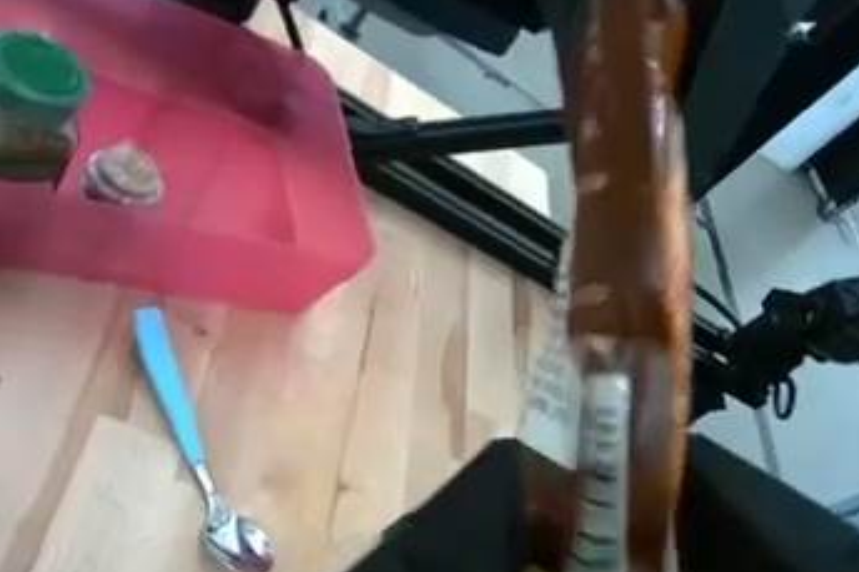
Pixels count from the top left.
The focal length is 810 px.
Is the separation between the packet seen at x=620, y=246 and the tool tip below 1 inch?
no
